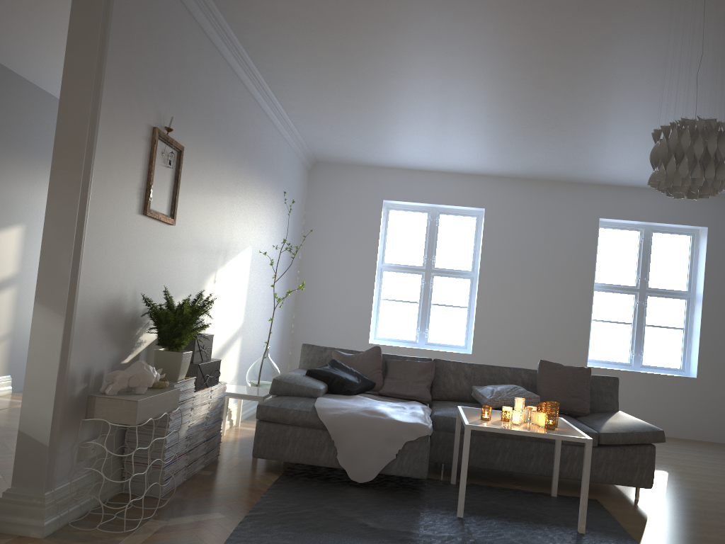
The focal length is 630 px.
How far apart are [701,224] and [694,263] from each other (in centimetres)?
48

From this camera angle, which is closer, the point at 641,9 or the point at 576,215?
the point at 641,9

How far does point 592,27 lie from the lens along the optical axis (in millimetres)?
3562

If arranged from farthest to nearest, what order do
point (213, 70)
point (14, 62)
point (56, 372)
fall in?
point (14, 62) → point (213, 70) → point (56, 372)

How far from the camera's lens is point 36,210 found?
229 inches

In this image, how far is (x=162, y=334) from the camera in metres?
3.34

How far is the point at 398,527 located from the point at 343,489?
637mm

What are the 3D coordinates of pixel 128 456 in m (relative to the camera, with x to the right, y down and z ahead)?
(-1.21, 0.90, 3.25)

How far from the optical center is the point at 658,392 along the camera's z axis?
7085 millimetres

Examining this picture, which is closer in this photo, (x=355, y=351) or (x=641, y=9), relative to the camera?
(x=641, y=9)

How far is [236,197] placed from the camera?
4853 millimetres

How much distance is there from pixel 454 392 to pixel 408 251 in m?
2.98

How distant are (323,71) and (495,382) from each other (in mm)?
2729

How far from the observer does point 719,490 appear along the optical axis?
4.67 m

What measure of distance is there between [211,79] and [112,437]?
7.54ft

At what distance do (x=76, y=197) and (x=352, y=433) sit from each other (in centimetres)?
205

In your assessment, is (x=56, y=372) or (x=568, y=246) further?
(x=568, y=246)

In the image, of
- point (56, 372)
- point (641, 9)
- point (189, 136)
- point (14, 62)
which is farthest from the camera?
point (14, 62)

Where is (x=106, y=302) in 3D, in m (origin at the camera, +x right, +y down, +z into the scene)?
(-1.22, 0.10, 2.99)

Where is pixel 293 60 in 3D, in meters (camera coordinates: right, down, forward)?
(-0.49, -1.58, 4.48)

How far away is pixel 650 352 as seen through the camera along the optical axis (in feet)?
24.2

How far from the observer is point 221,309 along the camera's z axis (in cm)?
474

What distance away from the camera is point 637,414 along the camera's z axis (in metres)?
7.09
